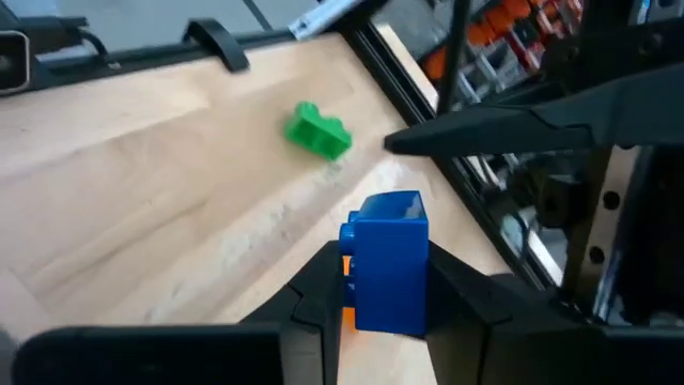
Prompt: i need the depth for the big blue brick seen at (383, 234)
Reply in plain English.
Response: The big blue brick seen at (383, 234) sits 9.0 cm from the camera.

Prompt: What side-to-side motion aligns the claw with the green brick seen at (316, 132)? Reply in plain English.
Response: To line the gripper up with the green brick seen at (316, 132), it needs to move 3.8 cm left.

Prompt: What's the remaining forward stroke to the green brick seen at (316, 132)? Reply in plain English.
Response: Only counting the approach direction, the green brick seen at (316, 132) is forward of the fingertip plane by 24.9 cm.

